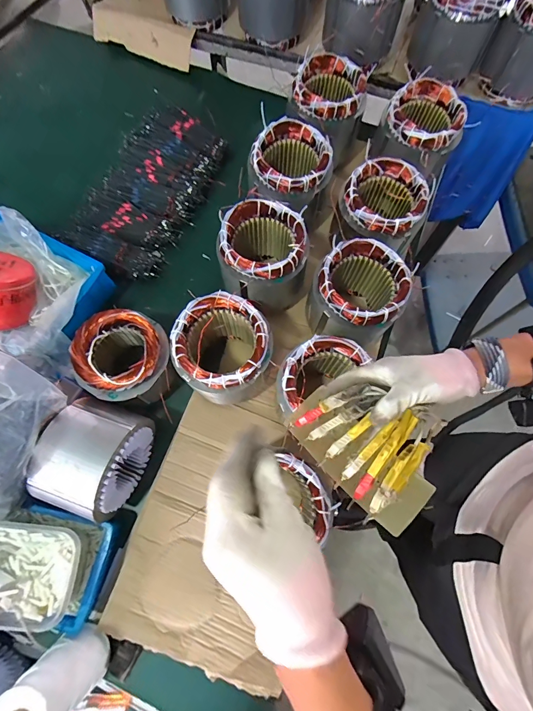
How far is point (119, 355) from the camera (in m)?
0.521
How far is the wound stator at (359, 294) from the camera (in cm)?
60.0
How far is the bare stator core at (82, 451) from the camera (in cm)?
53.2
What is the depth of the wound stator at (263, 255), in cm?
62.9
